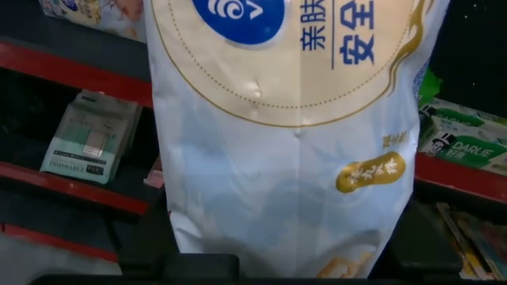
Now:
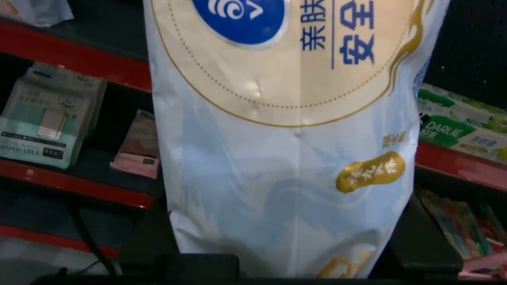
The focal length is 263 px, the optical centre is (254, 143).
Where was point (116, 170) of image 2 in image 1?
[148, 186]
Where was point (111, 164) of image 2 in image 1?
[144, 180]
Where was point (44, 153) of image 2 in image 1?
[88, 170]
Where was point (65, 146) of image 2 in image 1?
[105, 163]
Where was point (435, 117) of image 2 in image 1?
[461, 137]
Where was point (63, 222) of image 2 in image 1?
[100, 234]
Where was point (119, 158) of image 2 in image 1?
[152, 175]
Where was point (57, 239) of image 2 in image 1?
[94, 250]
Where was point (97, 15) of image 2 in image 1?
[139, 49]
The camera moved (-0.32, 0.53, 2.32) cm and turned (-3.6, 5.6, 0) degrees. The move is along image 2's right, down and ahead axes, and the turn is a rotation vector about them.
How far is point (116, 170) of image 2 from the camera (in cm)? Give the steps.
In image 1: (148, 186)
Lens distortion: small
With the camera's turn undone = (148, 186) rotated by (3.6, -5.6, 0) degrees = (118, 171)
Disparity in x = 118 − 116 = 2 px, too small to triangulate
Depth by eye ≈ 69.6 cm
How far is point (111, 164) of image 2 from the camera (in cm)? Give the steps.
In image 1: (144, 180)
Lens distortion: small
With the camera's turn undone = (144, 180) rotated by (3.6, -5.6, 0) degrees = (113, 165)
Disparity in x = 113 − 111 = 2 px, too small to triangulate
Depth by eye ≈ 68.6 cm
